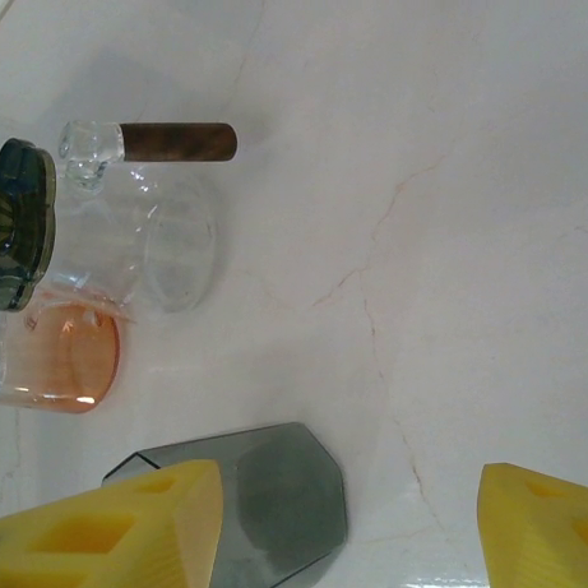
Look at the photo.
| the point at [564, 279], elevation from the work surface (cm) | 0.0 |
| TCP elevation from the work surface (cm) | 14.3 |
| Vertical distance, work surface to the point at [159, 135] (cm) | 7.0 |
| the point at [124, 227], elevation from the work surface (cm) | 5.5 |
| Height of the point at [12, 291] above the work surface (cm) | 11.6 |
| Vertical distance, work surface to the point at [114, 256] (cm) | 6.1 |
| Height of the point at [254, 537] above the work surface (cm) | 6.3 |
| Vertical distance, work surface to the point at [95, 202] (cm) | 7.9 |
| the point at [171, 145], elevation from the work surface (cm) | 6.3 |
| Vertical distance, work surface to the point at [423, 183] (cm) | 0.0 |
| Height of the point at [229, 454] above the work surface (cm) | 6.0 |
